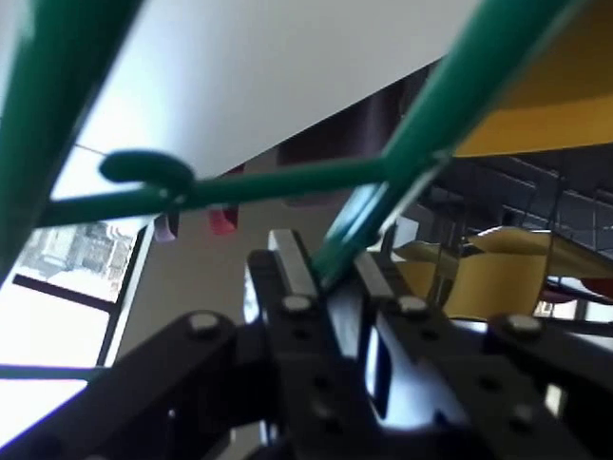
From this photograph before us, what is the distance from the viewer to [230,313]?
11.387ft

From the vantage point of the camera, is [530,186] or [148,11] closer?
[148,11]

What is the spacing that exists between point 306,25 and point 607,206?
2864mm

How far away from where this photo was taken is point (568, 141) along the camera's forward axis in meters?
0.784

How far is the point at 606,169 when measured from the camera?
9.233ft

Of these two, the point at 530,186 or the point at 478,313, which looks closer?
the point at 478,313

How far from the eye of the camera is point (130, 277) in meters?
3.476

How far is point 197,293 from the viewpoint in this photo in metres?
3.418

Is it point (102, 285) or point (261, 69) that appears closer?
point (261, 69)

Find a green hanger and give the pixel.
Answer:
(60, 73)

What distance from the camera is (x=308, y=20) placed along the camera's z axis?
26.11 inches

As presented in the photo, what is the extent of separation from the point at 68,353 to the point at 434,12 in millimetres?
3182

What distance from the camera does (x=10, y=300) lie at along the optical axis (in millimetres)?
3246

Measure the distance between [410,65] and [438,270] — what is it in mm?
2315

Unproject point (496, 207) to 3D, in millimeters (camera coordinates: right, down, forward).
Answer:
(971, -124, 3651)

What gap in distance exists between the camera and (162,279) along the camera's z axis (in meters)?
3.361

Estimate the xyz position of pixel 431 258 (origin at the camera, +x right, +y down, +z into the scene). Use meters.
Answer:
(0.539, 0.122, 3.077)

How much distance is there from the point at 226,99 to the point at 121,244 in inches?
107.36
